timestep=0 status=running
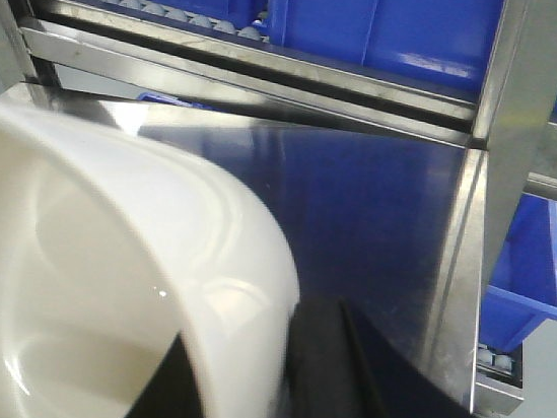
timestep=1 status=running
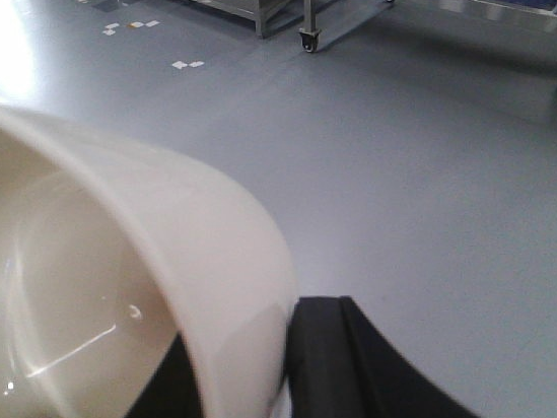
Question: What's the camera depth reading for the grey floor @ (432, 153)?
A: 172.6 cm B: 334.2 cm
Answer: A

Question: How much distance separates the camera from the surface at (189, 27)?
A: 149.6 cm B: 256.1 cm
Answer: B

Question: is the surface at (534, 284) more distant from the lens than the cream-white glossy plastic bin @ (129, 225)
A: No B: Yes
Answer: B

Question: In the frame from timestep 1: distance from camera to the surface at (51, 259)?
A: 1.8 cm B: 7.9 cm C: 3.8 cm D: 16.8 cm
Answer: D

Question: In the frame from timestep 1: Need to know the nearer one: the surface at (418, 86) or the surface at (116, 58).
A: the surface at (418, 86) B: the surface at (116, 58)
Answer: A

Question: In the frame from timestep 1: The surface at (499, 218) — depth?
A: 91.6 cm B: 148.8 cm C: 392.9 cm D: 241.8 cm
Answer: B

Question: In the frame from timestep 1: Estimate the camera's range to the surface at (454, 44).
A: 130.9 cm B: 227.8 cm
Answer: B

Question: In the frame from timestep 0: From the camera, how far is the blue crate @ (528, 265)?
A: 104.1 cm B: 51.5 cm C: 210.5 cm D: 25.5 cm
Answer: A

